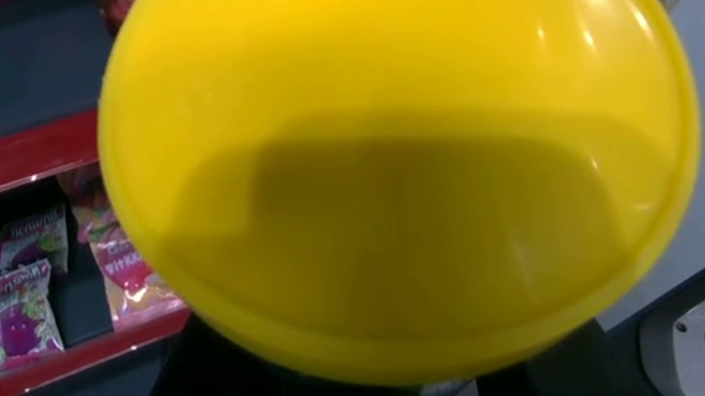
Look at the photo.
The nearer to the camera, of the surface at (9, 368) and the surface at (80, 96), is the surface at (80, 96).
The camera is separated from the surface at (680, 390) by 13.4 in.
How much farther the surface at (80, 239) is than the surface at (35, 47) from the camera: 13.2 in.
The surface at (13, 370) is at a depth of 25.4 in.
